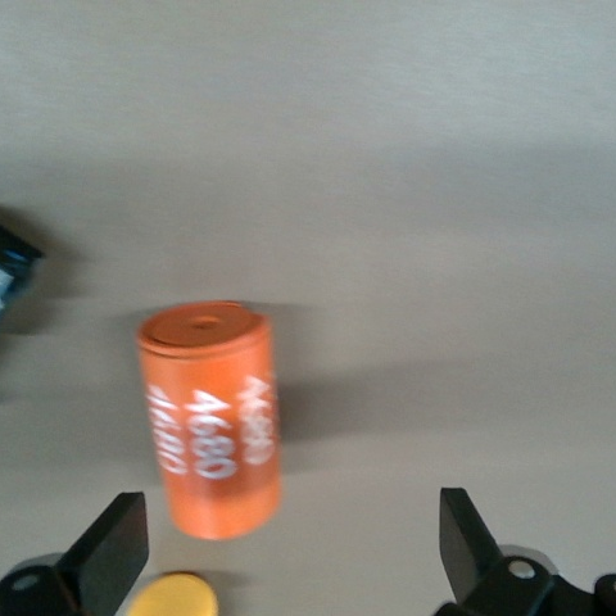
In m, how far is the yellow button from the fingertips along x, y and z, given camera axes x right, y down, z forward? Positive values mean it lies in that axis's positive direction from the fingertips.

(-0.059, 0.069, 0.067)

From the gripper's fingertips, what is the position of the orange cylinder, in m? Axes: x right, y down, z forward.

(-0.029, -0.050, 0.000)

